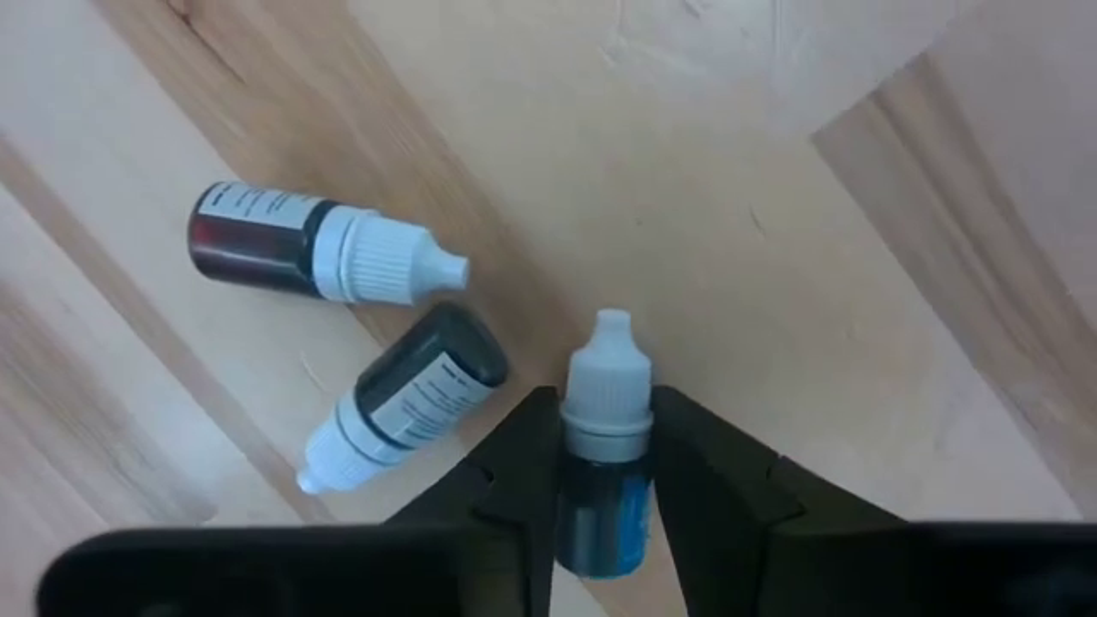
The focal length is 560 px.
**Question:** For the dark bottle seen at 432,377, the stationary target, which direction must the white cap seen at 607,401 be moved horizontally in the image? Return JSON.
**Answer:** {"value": "left"}

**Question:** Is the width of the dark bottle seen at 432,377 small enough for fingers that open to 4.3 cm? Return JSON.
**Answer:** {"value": true}

